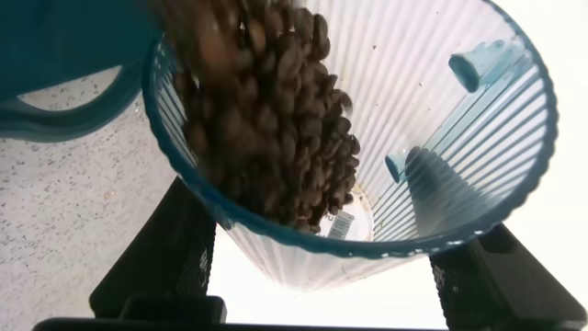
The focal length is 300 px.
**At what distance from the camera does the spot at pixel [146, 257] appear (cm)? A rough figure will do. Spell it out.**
seven centimetres

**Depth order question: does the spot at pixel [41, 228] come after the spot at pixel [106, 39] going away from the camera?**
yep

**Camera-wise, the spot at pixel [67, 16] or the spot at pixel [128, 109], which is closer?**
the spot at pixel [67, 16]

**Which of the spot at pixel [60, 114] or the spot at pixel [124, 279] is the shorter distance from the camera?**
the spot at pixel [124, 279]

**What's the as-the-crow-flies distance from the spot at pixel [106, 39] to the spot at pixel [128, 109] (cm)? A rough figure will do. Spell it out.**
fifteen centimetres

